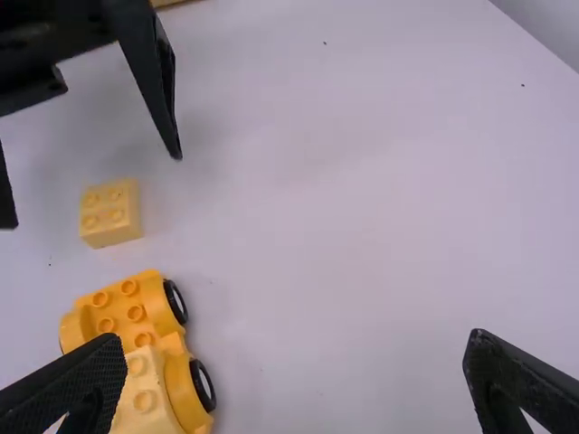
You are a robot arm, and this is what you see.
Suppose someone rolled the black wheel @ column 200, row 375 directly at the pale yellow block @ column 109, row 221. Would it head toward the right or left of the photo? left
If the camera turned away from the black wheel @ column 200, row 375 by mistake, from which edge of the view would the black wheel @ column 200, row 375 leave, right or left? left
